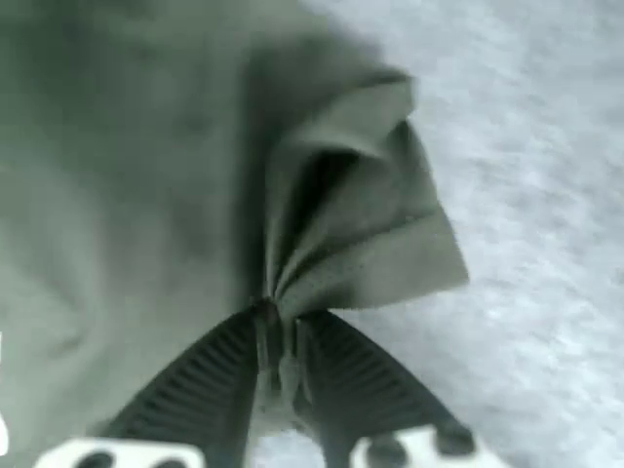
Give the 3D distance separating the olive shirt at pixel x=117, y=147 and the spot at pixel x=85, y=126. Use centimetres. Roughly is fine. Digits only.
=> 1
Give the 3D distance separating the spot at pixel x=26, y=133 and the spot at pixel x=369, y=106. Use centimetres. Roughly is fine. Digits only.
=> 10
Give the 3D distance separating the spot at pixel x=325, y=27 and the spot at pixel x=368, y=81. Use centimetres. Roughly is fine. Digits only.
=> 2
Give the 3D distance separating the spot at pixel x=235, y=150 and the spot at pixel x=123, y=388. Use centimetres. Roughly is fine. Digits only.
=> 10
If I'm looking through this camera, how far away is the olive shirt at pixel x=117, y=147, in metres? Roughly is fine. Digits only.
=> 0.13
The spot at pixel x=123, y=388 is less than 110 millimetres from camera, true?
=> No.
